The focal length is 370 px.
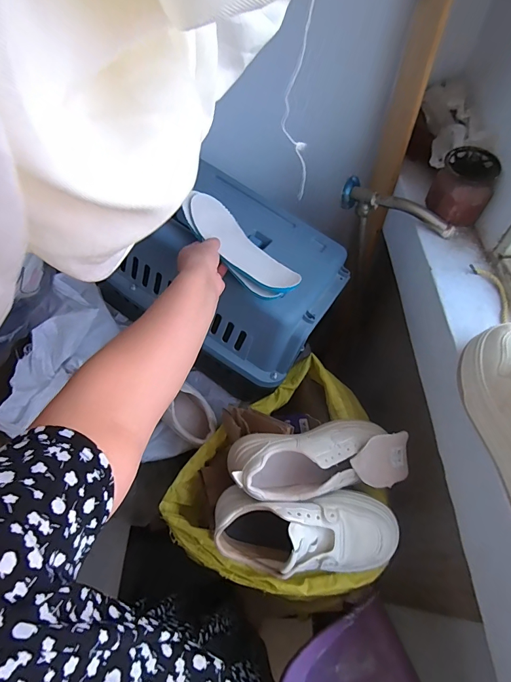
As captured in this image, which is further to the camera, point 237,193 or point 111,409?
point 237,193

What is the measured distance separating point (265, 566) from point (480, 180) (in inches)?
24.27

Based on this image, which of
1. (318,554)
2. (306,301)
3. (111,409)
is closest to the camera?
(111,409)

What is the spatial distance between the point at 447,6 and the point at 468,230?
0.305 meters

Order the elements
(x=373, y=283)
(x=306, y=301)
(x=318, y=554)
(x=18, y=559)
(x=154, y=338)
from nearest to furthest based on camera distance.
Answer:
(x=18, y=559), (x=154, y=338), (x=318, y=554), (x=306, y=301), (x=373, y=283)

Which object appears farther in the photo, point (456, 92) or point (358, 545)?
point (456, 92)

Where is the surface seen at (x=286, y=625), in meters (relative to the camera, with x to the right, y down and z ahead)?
(0.088, 0.802, 1.035)

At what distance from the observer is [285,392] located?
722 mm

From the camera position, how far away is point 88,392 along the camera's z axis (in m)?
0.315

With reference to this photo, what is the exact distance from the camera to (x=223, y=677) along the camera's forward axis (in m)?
0.272

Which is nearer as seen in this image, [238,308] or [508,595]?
[508,595]

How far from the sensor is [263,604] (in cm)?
102.7

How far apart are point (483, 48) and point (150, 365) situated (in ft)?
2.432

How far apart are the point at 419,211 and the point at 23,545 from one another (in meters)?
0.638

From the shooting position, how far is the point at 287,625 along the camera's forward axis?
1.035 m

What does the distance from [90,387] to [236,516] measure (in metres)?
0.272

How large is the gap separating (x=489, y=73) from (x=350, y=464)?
0.681m

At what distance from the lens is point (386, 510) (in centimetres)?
50.1

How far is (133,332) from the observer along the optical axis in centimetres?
37.1

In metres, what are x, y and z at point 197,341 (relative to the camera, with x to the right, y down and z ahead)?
(-0.066, 0.000, 0.418)

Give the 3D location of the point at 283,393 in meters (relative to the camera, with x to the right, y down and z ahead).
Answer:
(0.055, 0.103, 0.722)

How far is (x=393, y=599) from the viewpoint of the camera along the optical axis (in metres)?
0.841

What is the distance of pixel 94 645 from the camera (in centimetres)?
20.7
